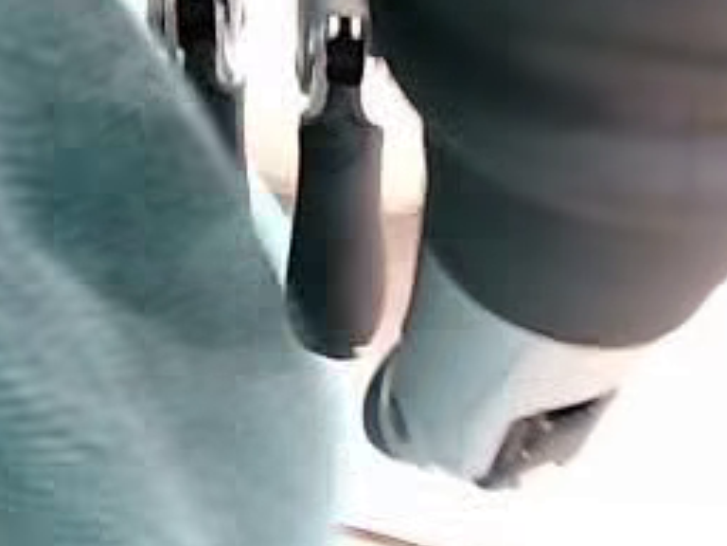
closest to lens, the surface at (x=430, y=450) or the surface at (x=529, y=209)	The surface at (x=529, y=209).
measured depth of the surface at (x=569, y=115)	6.2 centimeters.
the surface at (x=682, y=112) observed depth	6.2 centimeters.
range to the surface at (x=725, y=211)	6.6 centimeters.
depth reading for the surface at (x=677, y=285)	7.3 centimeters.
direct distance the surface at (x=682, y=112)–the surface at (x=569, y=115)	0.8 centimeters.
camera depth of the surface at (x=509, y=371)	8.0 centimeters.
the surface at (x=430, y=450) ↔ the surface at (x=725, y=211) distance	4.3 centimeters.
